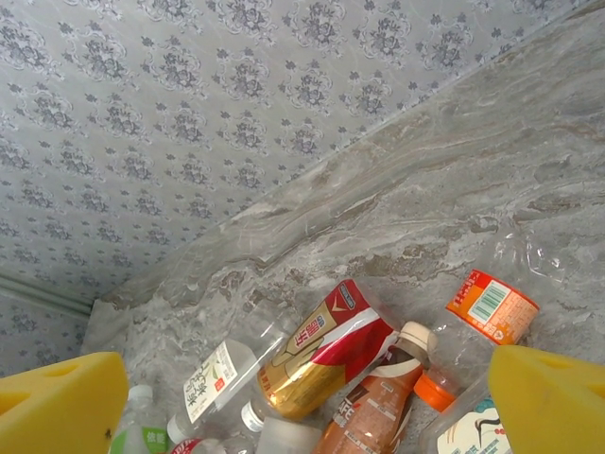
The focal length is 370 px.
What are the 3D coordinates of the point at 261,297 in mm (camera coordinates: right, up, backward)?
(-59, -97, -511)

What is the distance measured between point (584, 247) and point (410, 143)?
0.24m

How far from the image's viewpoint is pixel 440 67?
495 mm

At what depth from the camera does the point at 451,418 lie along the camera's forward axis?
0.26 metres

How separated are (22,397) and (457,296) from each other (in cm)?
30.2

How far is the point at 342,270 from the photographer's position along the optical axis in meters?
0.45

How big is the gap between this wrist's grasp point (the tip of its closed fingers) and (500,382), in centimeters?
4.7

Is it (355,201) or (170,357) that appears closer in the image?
(355,201)

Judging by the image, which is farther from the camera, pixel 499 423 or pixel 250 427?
pixel 250 427

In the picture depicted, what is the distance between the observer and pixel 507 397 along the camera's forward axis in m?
0.09

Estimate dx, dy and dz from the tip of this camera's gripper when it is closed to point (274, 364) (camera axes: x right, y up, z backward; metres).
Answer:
(-0.030, -0.100, -0.269)

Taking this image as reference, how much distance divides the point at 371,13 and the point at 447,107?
15.0 cm

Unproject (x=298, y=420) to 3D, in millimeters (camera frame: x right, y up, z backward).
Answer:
(-5, -189, -359)

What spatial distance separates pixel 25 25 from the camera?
40.9 cm

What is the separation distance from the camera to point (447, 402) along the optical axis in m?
0.28

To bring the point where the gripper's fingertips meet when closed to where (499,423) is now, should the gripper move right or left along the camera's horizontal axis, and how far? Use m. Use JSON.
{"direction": "right", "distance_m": 0.126}

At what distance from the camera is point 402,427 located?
29.7 centimetres

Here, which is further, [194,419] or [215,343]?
[215,343]

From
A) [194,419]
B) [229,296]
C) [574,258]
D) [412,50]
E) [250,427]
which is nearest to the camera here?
[574,258]

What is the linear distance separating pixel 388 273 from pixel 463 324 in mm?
128

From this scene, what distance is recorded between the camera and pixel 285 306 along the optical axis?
0.48 m

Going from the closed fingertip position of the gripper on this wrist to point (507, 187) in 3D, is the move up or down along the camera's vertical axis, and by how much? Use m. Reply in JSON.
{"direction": "up", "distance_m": 0.076}

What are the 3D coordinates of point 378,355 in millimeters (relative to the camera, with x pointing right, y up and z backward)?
(71, -121, -349)

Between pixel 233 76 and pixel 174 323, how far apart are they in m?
0.39

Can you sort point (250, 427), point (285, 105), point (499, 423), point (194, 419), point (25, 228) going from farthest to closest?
point (25, 228) → point (285, 105) → point (194, 419) → point (250, 427) → point (499, 423)

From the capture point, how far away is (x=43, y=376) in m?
0.08

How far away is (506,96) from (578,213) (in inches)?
6.95
